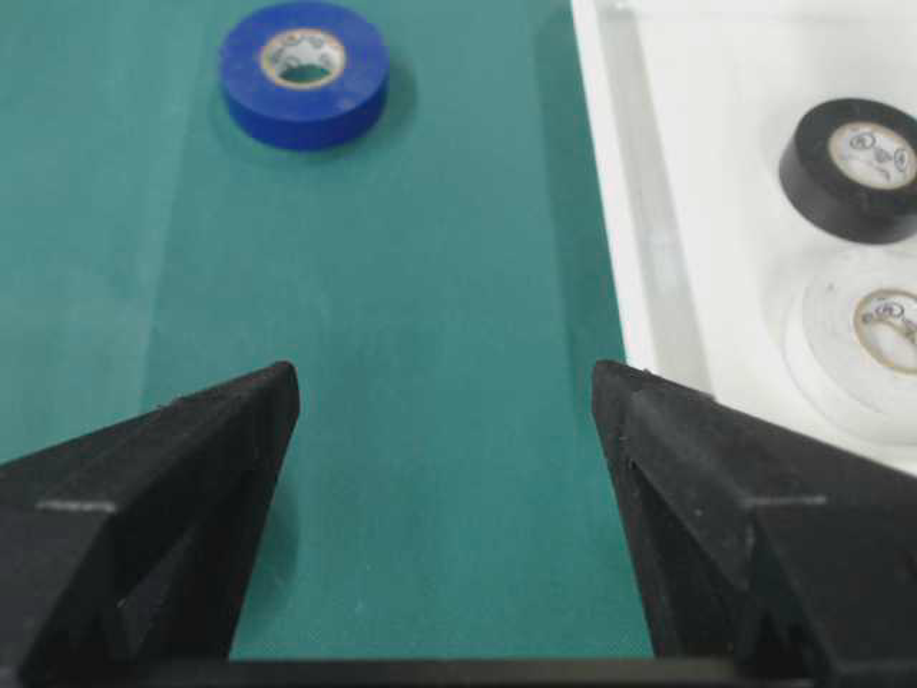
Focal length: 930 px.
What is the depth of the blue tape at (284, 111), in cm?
39.8
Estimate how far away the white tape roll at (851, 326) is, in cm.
37.0
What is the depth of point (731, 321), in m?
0.368
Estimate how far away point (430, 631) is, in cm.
30.2
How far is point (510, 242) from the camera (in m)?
0.383
